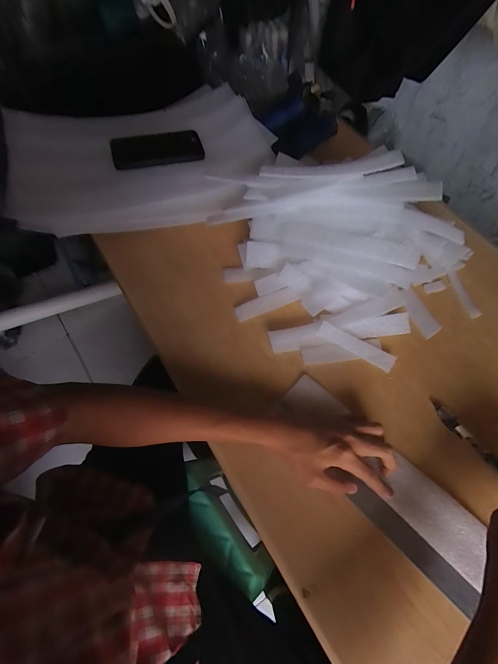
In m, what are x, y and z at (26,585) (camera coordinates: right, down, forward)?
(-0.156, 0.179, 0.216)

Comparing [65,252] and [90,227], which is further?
[65,252]

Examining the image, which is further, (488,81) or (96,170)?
(488,81)

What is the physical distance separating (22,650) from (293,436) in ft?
0.876

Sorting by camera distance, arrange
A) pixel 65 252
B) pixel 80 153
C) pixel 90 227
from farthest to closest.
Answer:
1. pixel 65 252
2. pixel 80 153
3. pixel 90 227

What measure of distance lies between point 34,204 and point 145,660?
0.599 metres

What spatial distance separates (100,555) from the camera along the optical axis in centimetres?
32.5

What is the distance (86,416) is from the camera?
0.328 m

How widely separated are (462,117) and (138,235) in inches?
43.95

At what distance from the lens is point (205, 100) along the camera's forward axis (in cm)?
65.4

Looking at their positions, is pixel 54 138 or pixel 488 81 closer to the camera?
pixel 54 138

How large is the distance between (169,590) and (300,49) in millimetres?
1563

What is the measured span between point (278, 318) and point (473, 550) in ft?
1.203

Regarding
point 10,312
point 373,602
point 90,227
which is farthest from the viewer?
point 10,312

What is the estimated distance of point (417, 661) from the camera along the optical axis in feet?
0.892

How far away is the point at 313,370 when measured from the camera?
436mm

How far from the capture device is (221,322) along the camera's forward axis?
1.597ft

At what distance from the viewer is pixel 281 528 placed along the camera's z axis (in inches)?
13.81

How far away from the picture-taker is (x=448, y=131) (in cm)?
106.9

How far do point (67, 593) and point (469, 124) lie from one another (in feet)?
4.648

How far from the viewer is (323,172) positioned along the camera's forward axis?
1.509 feet

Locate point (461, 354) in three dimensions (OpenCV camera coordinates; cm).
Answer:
(30.9, 3.4, 43.8)

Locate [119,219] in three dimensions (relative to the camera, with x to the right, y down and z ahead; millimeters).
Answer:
(-199, -171, 521)
